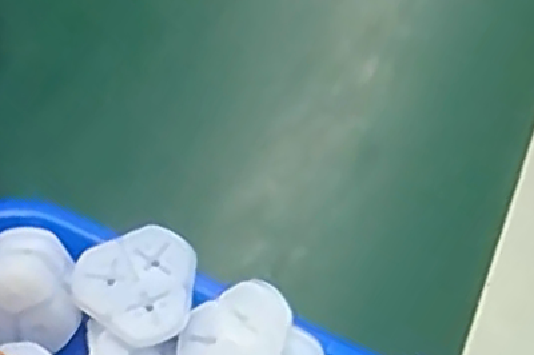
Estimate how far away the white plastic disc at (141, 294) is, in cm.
26.4
